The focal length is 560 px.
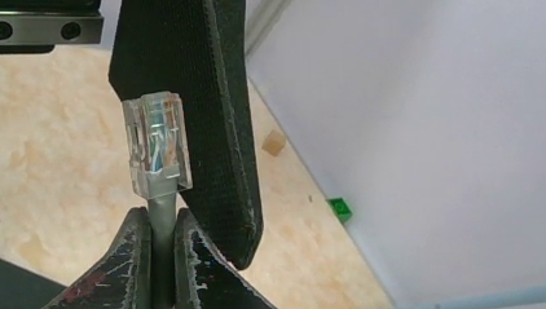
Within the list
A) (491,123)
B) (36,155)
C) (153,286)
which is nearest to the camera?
(153,286)

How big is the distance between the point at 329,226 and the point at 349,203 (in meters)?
0.071

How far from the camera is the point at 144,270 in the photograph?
0.100 m

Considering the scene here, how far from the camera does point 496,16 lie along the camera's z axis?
724 mm

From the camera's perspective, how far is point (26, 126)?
1.958 feet

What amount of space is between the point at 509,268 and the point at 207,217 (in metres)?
0.669

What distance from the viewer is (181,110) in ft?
0.398

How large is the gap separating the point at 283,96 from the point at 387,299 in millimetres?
364

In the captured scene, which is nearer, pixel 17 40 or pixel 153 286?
pixel 153 286

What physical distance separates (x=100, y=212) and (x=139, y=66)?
0.469 metres

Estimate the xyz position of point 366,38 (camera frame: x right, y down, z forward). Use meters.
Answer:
(0.133, -0.170, 0.846)

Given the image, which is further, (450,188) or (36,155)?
(450,188)

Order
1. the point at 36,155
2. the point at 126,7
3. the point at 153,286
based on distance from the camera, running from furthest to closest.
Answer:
1. the point at 36,155
2. the point at 126,7
3. the point at 153,286

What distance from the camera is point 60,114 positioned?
642 millimetres

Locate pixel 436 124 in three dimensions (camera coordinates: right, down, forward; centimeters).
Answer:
(21.0, -3.9, 77.5)

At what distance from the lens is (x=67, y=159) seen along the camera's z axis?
1.972 ft

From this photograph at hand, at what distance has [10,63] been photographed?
648mm

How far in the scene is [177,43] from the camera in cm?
12.6

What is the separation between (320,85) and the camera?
0.900 metres

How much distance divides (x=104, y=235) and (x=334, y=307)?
299mm

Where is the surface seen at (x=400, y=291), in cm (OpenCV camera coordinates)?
(17.0, 18.8, 80.5)

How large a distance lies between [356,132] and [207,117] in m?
0.749
